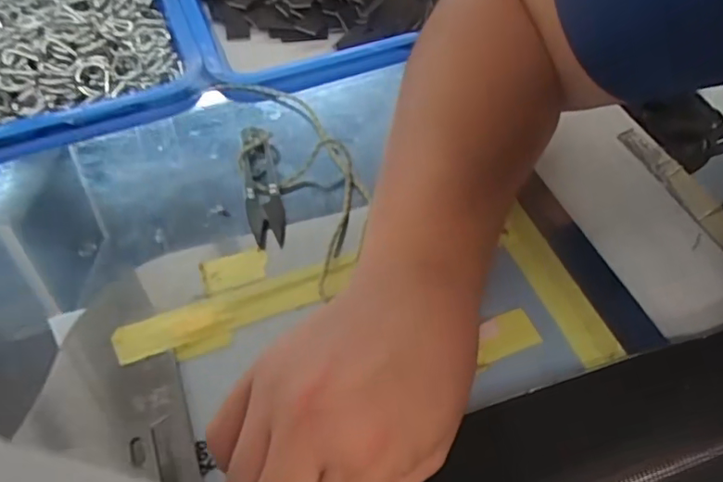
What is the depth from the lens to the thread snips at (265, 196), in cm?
37.4
